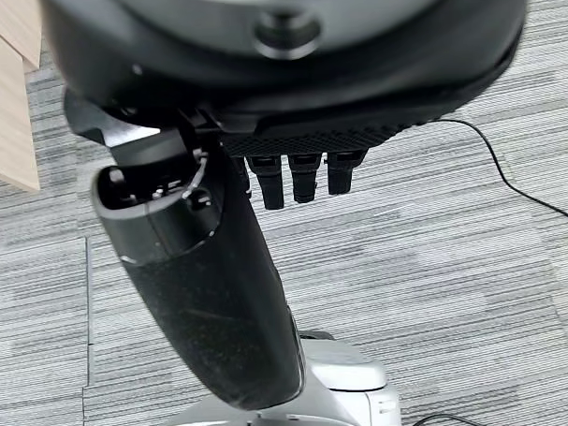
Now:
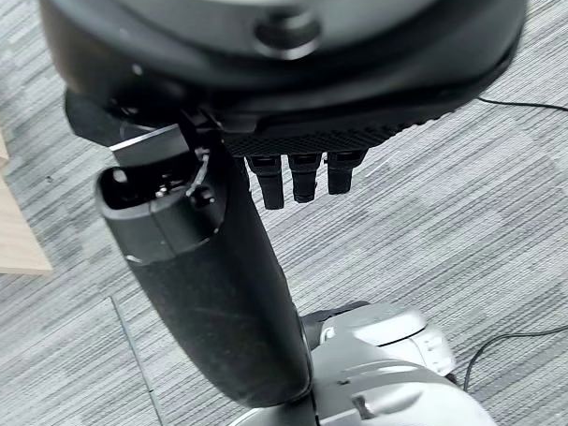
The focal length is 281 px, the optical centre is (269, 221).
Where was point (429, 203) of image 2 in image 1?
[423, 263]
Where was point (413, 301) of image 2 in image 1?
[375, 350]
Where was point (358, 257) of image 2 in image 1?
[339, 290]
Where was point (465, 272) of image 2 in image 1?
[434, 342]
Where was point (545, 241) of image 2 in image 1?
[518, 339]
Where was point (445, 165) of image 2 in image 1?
[452, 233]
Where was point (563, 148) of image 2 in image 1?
[567, 259]
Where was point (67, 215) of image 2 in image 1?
[74, 143]
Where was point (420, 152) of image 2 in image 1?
[433, 212]
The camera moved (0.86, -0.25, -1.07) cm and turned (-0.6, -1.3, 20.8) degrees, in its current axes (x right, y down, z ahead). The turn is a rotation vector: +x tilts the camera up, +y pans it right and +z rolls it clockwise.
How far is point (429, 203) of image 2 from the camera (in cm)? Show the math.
In image 1: (423, 263)
Lens distortion: small
Without the rotation = (423, 263) rotated by (0.6, 1.3, -20.8) degrees = (436, 201)
Parallax in x = 436 − 429 = 7 px, too small to triangulate
Estimated depth ≈ 57.6 cm
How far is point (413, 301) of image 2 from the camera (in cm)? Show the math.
In image 1: (375, 350)
Lens distortion: small
Without the rotation = (375, 350) rotated by (0.6, 1.3, -20.8) degrees = (421, 300)
Parallax in x = 421 − 413 = 8 px, too small to triangulate
Estimated depth ≈ 54.9 cm
